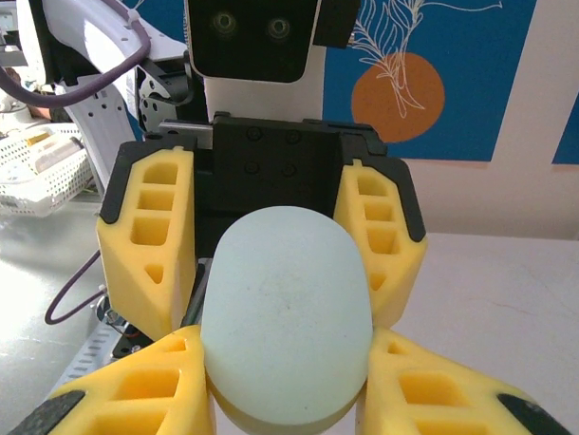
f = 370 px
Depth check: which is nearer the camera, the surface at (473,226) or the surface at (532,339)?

The surface at (532,339)

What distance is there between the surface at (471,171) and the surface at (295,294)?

72.9 cm

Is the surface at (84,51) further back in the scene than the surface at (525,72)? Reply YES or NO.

NO

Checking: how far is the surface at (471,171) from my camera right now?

71.9 cm

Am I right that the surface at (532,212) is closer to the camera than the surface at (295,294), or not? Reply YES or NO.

NO

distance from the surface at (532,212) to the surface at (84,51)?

80.6 cm

